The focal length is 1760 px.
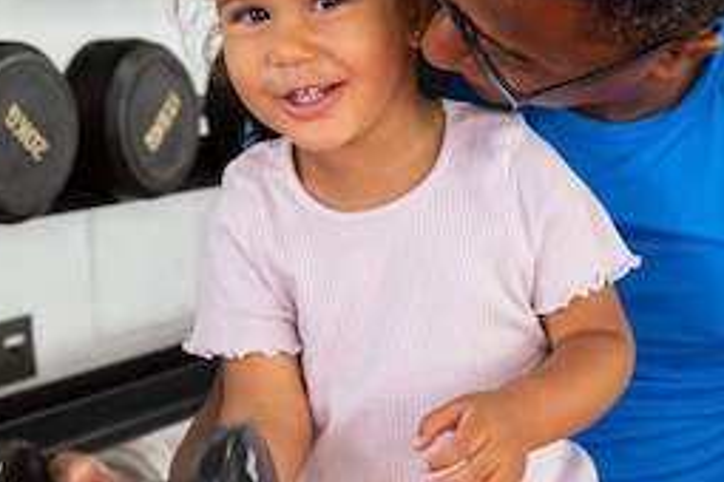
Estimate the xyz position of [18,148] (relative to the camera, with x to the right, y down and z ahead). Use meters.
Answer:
(-0.44, -0.12, 2.29)

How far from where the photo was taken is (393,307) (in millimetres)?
1158

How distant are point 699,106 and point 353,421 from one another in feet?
1.07

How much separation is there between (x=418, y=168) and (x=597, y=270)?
15cm

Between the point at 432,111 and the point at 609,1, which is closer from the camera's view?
the point at 609,1

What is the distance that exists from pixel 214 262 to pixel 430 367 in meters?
0.17

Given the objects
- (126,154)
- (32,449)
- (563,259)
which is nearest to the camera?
(32,449)

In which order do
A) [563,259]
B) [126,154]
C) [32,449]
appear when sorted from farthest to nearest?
[126,154] > [563,259] > [32,449]

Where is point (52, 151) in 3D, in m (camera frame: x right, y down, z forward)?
(-0.41, -0.12, 2.36)

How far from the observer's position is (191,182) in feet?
8.95

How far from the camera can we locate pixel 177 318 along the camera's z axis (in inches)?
131

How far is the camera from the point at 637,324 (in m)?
1.26

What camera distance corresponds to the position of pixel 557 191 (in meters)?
1.17

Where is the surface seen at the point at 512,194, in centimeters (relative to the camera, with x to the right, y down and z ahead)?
(10, -3, 117)

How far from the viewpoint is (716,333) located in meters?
1.24

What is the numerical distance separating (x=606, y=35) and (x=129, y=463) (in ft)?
5.28

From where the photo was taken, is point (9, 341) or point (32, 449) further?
point (9, 341)

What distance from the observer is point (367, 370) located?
116cm

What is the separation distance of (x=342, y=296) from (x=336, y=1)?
0.65 ft

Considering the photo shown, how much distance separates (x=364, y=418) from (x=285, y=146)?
214 mm

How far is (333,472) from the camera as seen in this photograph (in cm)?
117

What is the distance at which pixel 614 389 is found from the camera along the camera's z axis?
1114 mm
